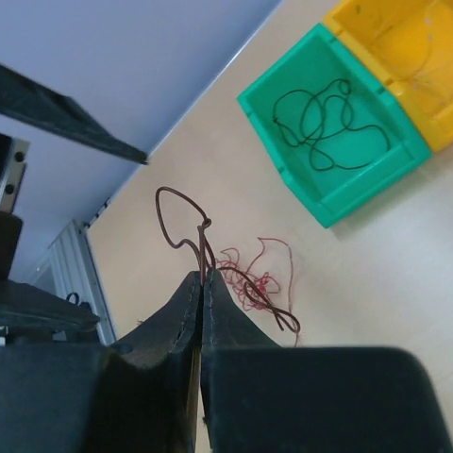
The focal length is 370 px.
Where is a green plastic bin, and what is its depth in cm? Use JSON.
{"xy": [340, 143], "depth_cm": 42.1}
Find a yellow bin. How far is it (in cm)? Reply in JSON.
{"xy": [444, 56], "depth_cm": 37.3}
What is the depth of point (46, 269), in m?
0.76
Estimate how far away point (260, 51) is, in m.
0.55
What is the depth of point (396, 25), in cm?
40.7
